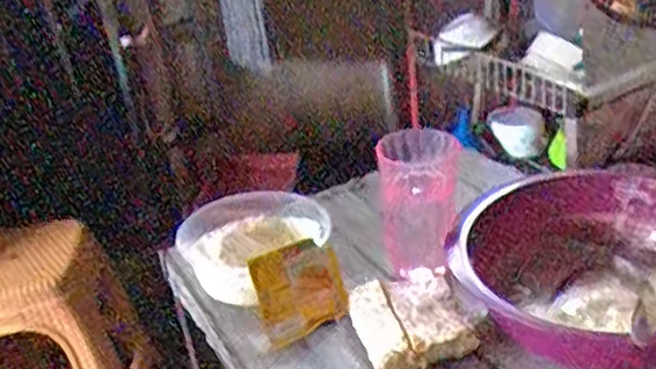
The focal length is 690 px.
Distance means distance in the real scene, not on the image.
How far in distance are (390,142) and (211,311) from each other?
21.6cm

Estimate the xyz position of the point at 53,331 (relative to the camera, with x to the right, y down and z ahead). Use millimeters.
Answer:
(-533, 285, 1336)

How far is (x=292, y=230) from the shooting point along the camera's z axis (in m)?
0.682

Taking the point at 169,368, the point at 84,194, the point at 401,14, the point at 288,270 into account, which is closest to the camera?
the point at 288,270

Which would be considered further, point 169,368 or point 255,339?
point 169,368

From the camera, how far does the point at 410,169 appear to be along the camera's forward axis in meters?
0.617

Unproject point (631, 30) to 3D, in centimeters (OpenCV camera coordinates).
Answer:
(44.0, -22.3, 99.8)

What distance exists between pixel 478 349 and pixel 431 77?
4.531 ft

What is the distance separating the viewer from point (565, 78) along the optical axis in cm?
146.8

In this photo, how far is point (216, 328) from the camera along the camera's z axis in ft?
1.949

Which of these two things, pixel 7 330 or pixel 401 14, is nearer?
pixel 7 330

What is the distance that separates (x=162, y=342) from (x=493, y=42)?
3.581ft

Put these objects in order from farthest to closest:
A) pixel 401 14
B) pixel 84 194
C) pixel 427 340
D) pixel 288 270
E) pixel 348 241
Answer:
pixel 401 14 → pixel 84 194 → pixel 348 241 → pixel 288 270 → pixel 427 340

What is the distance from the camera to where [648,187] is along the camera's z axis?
23.89 inches

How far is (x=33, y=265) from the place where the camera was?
49.28 inches

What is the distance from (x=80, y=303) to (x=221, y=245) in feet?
2.598

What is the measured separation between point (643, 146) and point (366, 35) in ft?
3.233

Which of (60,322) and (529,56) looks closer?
(60,322)

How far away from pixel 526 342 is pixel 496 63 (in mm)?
1374

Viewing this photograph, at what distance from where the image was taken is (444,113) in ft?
6.236

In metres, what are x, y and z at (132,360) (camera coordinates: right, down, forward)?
(-0.403, 0.362, 1.418)

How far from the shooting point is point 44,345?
4.447 feet

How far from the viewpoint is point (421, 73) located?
72.97 inches
